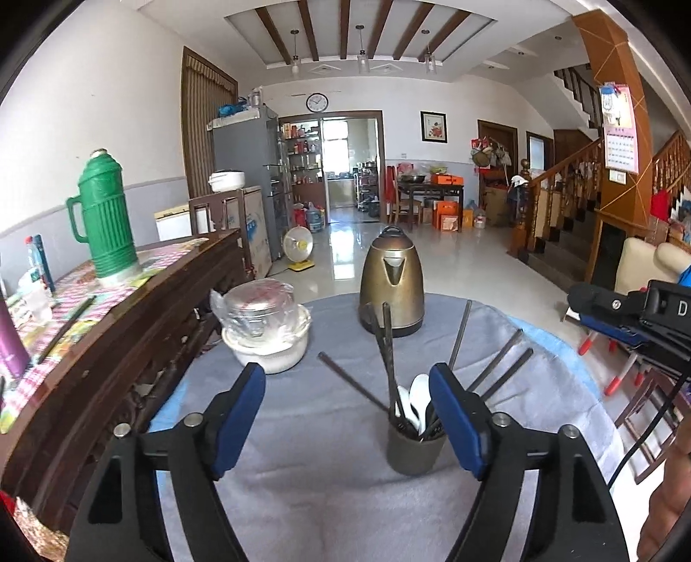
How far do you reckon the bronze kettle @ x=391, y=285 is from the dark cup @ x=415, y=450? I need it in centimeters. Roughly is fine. approx 34 centimetres
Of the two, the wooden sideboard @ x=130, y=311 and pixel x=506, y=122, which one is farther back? That's pixel x=506, y=122.
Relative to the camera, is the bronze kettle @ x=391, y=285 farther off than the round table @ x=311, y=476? yes
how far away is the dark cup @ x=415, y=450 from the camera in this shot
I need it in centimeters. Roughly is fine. About 26 centimetres from the camera.
